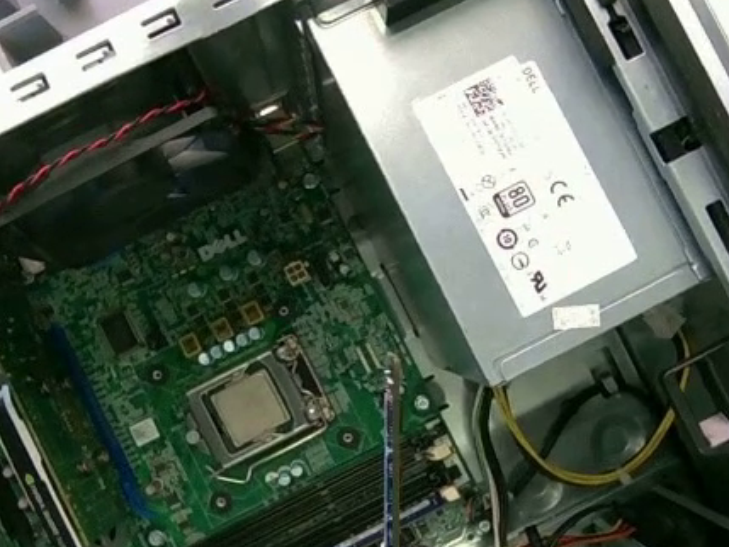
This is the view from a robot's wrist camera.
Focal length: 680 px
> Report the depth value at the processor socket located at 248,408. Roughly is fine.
around 14 inches
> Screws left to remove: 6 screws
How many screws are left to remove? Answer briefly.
6 screws
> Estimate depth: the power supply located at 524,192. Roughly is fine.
around 9 inches
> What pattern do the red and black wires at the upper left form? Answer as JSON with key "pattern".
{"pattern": "twisted"}
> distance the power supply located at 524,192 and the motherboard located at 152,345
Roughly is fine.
around 8 inches
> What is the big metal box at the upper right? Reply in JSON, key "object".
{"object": "power supply"}
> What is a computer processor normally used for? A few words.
running computer instructions
